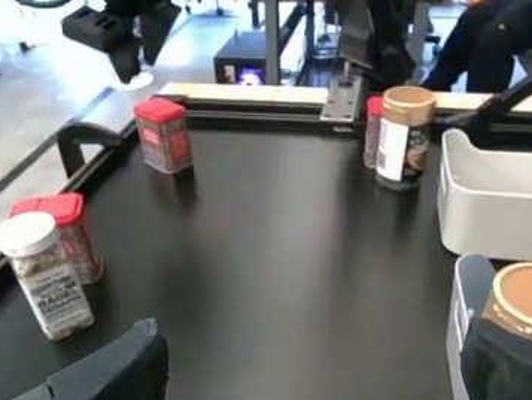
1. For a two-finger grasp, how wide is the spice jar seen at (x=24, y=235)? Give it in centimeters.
4.3 centimeters
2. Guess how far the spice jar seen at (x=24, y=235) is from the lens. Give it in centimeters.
39.2 centimeters
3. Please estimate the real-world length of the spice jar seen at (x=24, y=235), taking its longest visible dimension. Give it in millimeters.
115 millimeters
